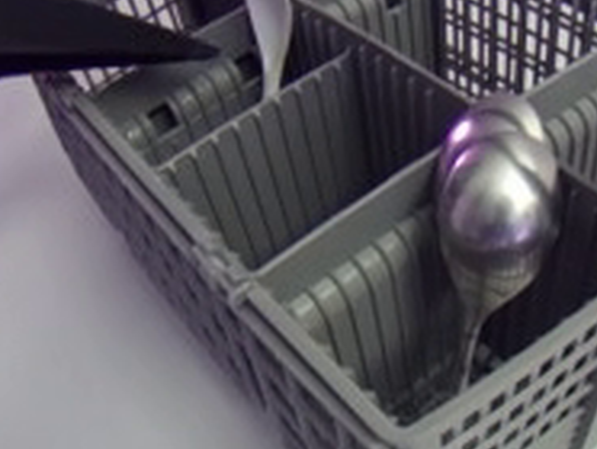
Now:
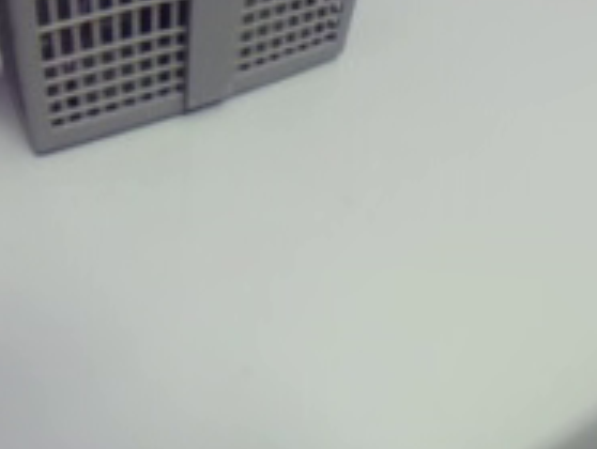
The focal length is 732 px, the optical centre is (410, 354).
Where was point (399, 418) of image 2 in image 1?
out of view
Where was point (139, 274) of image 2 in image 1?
out of view
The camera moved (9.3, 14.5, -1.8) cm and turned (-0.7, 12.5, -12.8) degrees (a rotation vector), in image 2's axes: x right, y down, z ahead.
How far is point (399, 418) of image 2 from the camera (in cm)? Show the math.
In image 1: out of view, so can't triangulate
Depth ≈ 23.5 cm
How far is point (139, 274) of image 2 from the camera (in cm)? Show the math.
In image 1: out of view, so can't triangulate
Depth ≈ 23.7 cm
